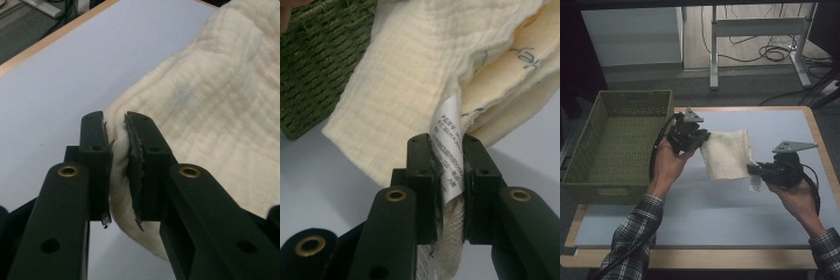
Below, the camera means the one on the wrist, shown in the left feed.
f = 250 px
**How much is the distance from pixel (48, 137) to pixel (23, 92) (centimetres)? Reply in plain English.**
The vector from pixel (48, 137) to pixel (23, 92) has a length of 8.0 cm.

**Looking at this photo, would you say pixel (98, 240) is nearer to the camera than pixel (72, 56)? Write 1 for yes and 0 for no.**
1

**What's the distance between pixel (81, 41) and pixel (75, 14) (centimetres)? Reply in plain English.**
A string stretched from pixel (81, 41) to pixel (75, 14) would measure 132.9 cm.

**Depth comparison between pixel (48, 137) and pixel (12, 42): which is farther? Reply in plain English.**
Of pixel (48, 137) and pixel (12, 42), the one with the larger depth is pixel (12, 42).

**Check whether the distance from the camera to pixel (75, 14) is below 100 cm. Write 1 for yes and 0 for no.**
0

